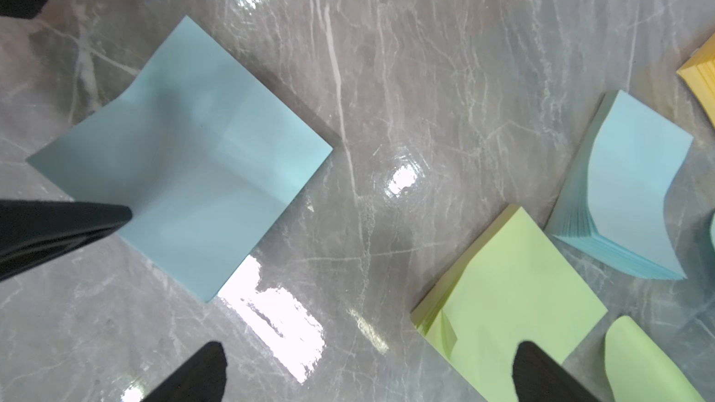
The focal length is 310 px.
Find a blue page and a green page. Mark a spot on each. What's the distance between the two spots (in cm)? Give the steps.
Blue page: pixel (197, 151), depth: about 12.8 cm
Green page: pixel (518, 294), depth: about 15.5 cm
Gap across the image: about 16.0 cm
Depth gap = 15.5 - 12.8 = 2.7 cm
Straight-line distance = sqrt(gap across the image^2 + depth gap^2) = sqrt(16.0^2 + 2.7^2) = 16.2 cm
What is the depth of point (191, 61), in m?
0.13
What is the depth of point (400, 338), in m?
0.16
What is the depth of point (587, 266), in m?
0.17
